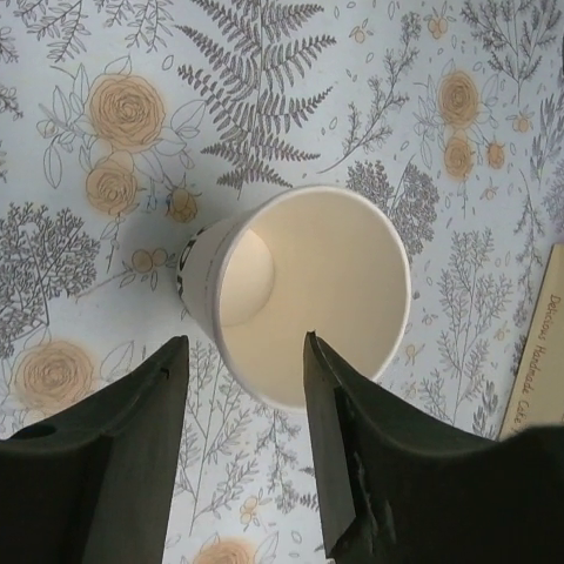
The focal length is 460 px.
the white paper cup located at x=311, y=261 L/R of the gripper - Right
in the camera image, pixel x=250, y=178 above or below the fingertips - Above
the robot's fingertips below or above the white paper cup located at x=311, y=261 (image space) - Below
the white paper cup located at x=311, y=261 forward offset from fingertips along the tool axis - 0.09 m
